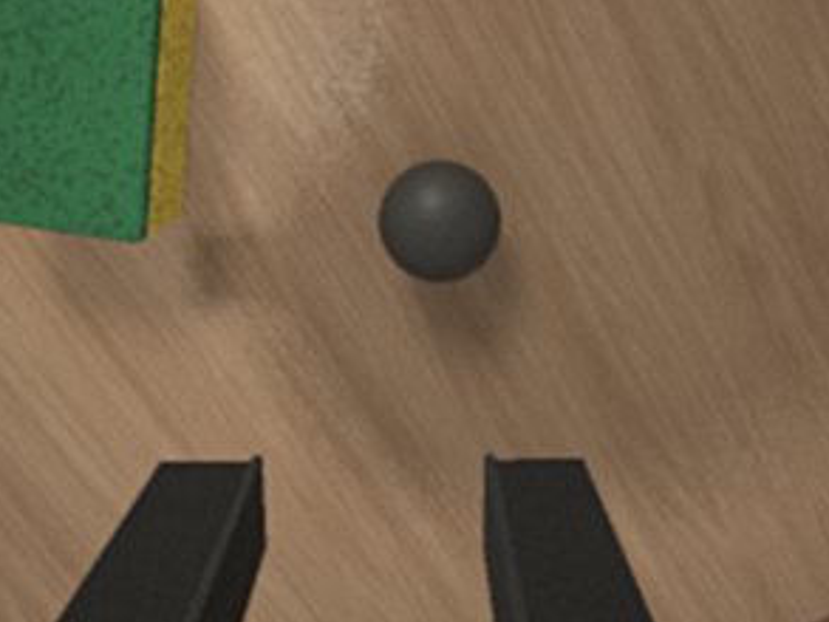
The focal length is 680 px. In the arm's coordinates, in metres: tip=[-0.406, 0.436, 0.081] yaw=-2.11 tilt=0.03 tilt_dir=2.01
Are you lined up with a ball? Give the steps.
Ball: pixel (439, 221)
Where the gripper would land: (400, 266)
Gap right in the image: about 0.013 m
Gap up in the image: about 0.019 m
Image right, in the arm's axes = (cos(yaw), sin(yaw)) = (cos(-2.11), sin(-2.11)) = (-0.513, -0.858)
Image up, in the arm's axes = (-sin(yaw), cos(yaw)) = (0.858, -0.513)
Move = gap right * image right + gap up * image up = 0.013 * (-0.513, -0.858) + 0.019 * (0.858, -0.513) = (0.010, -0.021) m
New position = tip + move = (-0.406, 0.436) + (0.010, -0.021) = (-0.396, 0.415) m
Length of the move = sqrt(0.010^2 + (-0.021)^2) = 0.023 m
Lined up (within 0.02 m)? 0.023 >= 0.02, so no
